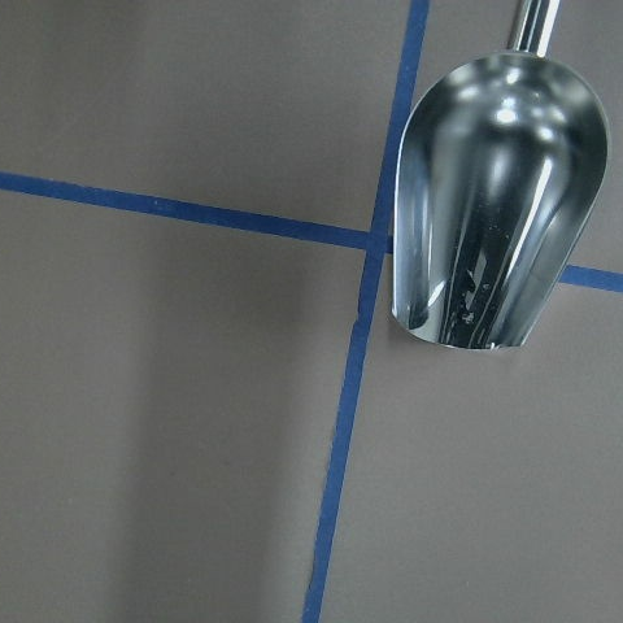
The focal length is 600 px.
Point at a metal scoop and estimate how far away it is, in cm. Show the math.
Pixel: (495, 222)
Edges: (397, 159), (600, 186)
Size in pixels = sqrt((600 - 397)^2 + (186 - 159)^2) = 205 px
True size: about 10.3 cm
Distance from the camera = focal length * true size / size in pixels = 600 * 10.3 / 205 = 30.1 cm
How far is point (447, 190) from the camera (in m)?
0.30
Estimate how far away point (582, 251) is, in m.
0.33
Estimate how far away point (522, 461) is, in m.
0.34
